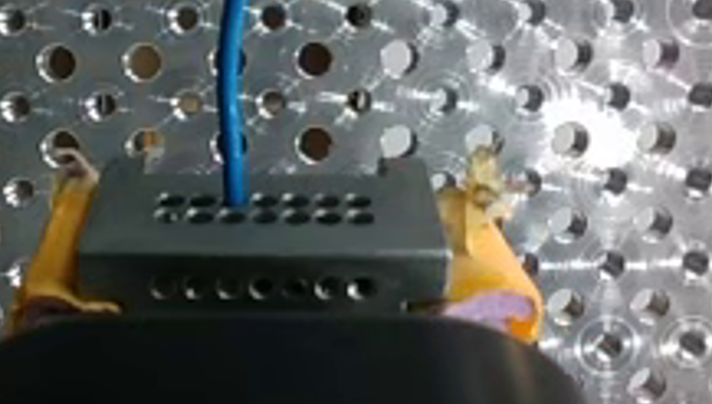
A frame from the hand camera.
Q: Between the spot at (264, 87) and the spot at (80, 215), how far is it?
(1) 11.5 cm
(2) 6.3 cm
A: (1)
Q: distance from camera to the spot at (418, 399)?
(1) 4.8 cm
(2) 7.9 cm
A: (2)
Q: Determine whether the spot at (661, 284) or the spot at (80, 215) is closer to the camera.
(1) the spot at (661, 284)
(2) the spot at (80, 215)
A: (2)
Q: please estimate depth for the spot at (218, 198)
(1) 7.0 cm
(2) 11.7 cm
A: (2)
Q: Camera distance of the spot at (96, 287)?
(1) 11.0 cm
(2) 6.1 cm
(3) 3.3 cm
A: (1)
Q: The spot at (264, 87) is how far from the camera?
(1) 13.1 cm
(2) 22.9 cm
A: (2)
Q: Depth of the spot at (569, 333) from the viewer?
(1) 24.8 cm
(2) 14.1 cm
A: (1)
Q: Tell me how far it is between the spot at (218, 198) and the spot at (418, 399).
(1) 4.6 cm
(2) 3.1 cm
(3) 1.4 cm
(4) 2.1 cm
A: (1)
